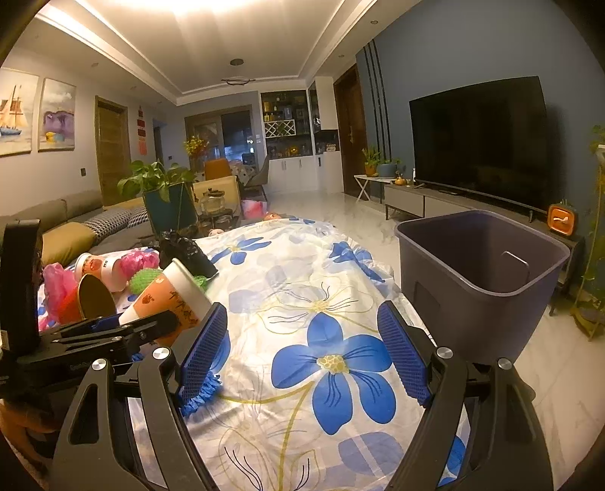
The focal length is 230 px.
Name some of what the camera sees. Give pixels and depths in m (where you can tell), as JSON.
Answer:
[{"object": "flowered cloth", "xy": [333, 363], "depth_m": 0.157}, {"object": "empty grey bin", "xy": [473, 276]}]

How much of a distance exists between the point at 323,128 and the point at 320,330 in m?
4.76

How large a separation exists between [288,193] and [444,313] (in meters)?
4.93

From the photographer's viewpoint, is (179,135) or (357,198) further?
(179,135)

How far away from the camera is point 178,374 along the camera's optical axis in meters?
0.06

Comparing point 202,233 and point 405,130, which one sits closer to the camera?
point 202,233

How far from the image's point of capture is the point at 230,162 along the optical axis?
11.055 ft

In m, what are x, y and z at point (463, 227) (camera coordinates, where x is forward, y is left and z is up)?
(0.359, -0.300, 0.038)

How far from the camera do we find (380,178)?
250.1 centimetres

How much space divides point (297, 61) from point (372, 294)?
461.2 cm

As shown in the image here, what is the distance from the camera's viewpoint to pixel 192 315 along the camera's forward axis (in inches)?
6.75

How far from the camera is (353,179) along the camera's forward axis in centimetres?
407.3

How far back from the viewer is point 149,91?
2667 mm

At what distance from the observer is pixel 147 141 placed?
332.7cm

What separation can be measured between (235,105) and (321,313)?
17.709 feet

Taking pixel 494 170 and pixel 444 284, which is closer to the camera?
pixel 444 284

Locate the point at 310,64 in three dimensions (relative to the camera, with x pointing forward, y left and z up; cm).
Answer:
(343.1, -15.7, 346.0)

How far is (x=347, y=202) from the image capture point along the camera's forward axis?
3491 mm
